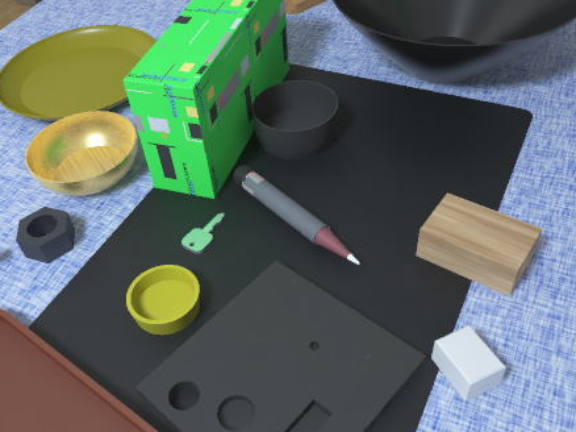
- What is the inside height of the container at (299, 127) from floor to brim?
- 2.8 cm.
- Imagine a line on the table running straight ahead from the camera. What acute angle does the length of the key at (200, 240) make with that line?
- 37 deg.
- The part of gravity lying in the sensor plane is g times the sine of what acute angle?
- 45 deg.
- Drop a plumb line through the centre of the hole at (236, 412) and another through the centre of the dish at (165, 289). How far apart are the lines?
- 10.2 cm.
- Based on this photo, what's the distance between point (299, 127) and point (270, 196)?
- 10.2 cm.
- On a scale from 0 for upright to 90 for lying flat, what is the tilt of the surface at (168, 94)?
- 0 deg.
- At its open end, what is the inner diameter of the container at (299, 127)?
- 7.2 cm.
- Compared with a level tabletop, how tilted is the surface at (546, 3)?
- 49 deg.
